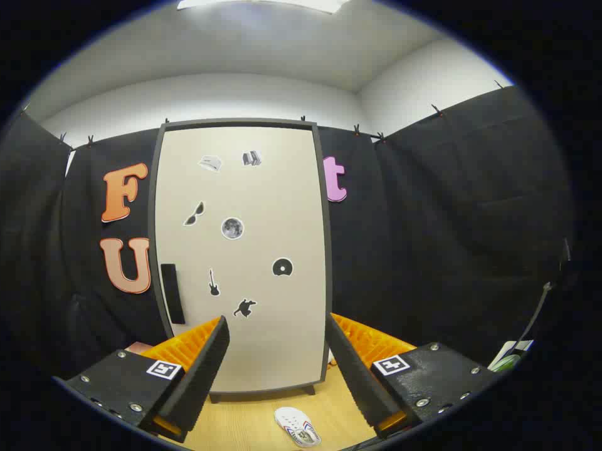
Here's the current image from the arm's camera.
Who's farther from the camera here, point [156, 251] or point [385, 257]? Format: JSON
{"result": "point [385, 257]"}

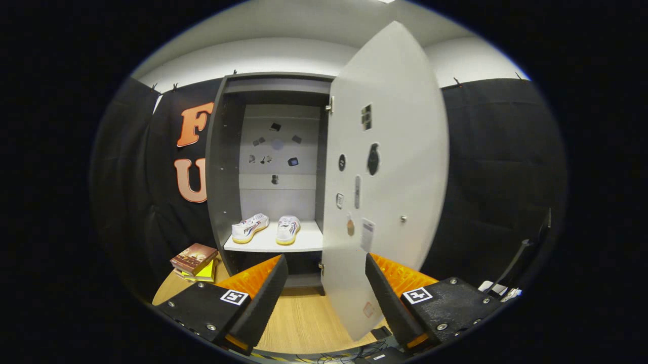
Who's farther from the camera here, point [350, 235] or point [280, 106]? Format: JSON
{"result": "point [280, 106]"}

